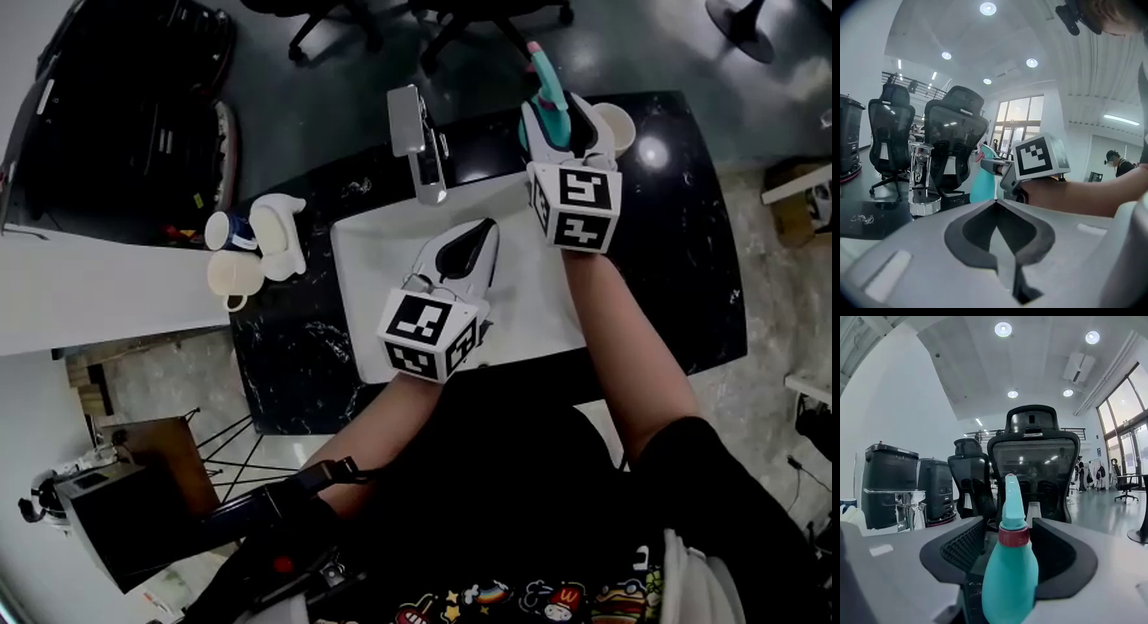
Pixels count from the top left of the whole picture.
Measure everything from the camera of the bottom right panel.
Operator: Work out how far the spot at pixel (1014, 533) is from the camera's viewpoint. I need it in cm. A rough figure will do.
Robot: 9
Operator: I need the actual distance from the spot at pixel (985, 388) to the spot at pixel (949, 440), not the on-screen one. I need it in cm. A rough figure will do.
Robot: 393
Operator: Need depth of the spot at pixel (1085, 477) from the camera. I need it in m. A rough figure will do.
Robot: 4.26
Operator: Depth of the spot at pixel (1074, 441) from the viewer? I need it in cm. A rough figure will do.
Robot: 46
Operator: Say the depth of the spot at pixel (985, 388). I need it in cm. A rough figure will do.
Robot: 484
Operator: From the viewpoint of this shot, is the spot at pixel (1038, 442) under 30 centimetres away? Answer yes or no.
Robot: No.
